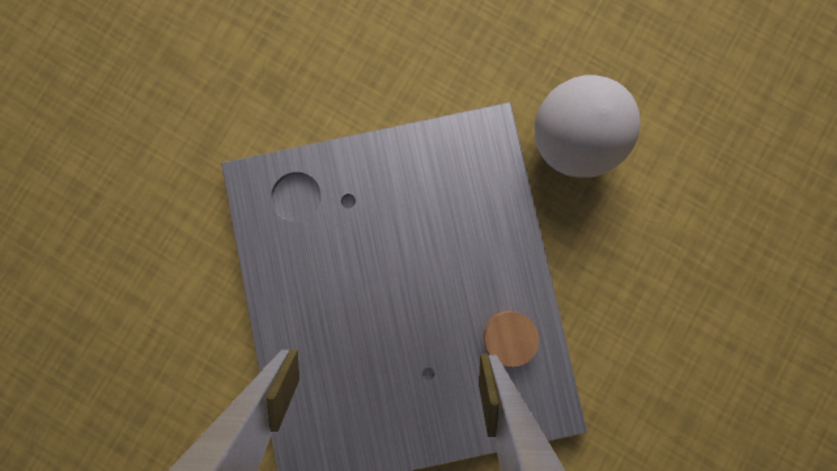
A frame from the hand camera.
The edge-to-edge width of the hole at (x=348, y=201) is 0.7cm.
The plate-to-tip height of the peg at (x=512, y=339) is 0.7cm.
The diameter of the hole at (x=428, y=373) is 0.5cm.
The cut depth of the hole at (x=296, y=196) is 0.4cm.
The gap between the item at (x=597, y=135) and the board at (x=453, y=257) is 0.7cm.
